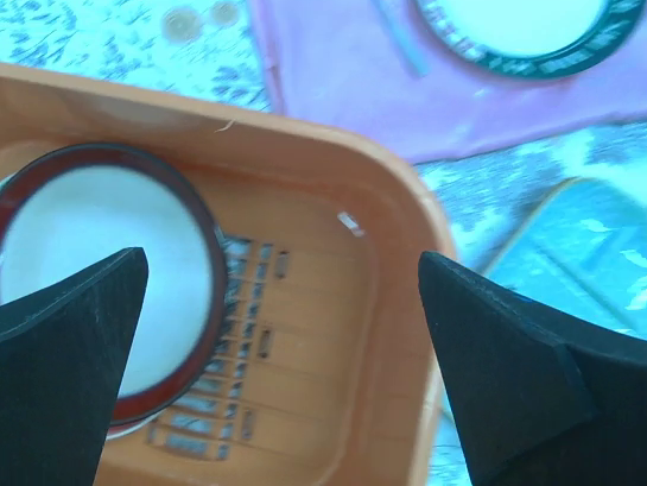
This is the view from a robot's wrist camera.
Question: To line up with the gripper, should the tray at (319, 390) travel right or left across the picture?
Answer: Left

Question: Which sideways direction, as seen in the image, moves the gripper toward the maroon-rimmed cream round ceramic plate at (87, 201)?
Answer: Left

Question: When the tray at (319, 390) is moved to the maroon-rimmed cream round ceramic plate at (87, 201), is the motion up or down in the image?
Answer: Up

